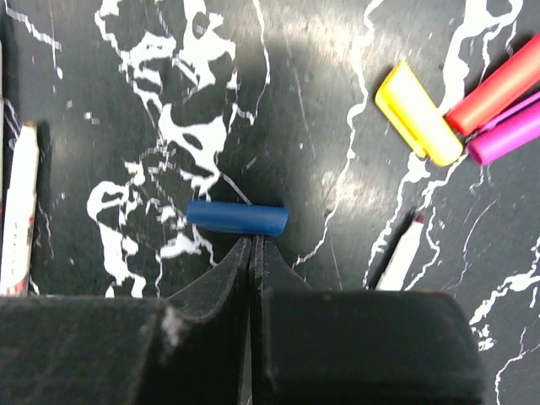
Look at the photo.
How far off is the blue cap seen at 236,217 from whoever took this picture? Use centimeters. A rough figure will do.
It's about 13 cm away.
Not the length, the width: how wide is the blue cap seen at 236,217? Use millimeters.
The blue cap seen at 236,217: about 12 mm.
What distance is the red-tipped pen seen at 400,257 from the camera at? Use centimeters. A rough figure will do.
That's 15 cm.
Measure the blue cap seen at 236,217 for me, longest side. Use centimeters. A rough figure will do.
It's about 4 cm long.
